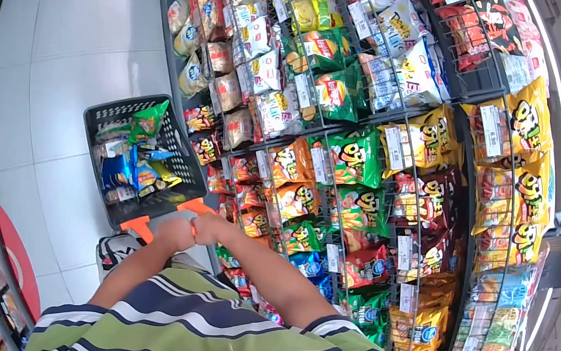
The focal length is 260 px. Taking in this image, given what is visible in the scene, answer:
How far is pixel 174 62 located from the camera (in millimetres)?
1351

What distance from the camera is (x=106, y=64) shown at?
1149mm

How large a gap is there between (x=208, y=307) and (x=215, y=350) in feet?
0.43

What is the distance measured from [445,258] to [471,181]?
255 millimetres

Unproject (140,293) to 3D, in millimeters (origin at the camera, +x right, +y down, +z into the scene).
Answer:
(-202, 182, 317)

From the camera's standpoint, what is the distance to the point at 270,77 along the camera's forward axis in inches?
34.77

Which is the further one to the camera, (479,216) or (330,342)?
(479,216)

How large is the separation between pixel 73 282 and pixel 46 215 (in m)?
0.40

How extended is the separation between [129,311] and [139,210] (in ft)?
2.31

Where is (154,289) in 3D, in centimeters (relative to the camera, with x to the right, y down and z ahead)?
(-19.1, 18.4, 34.3)

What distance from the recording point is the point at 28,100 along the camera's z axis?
84.9 cm

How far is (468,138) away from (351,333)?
0.48 meters

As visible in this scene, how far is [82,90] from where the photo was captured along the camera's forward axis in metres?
1.05

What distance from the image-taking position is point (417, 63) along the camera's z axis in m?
0.53

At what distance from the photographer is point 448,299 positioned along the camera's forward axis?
2.165 ft

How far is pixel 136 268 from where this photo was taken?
369 mm

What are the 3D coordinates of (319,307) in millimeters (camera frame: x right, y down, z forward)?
(67, 206, 366)

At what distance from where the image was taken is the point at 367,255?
877 mm

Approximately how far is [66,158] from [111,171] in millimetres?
511
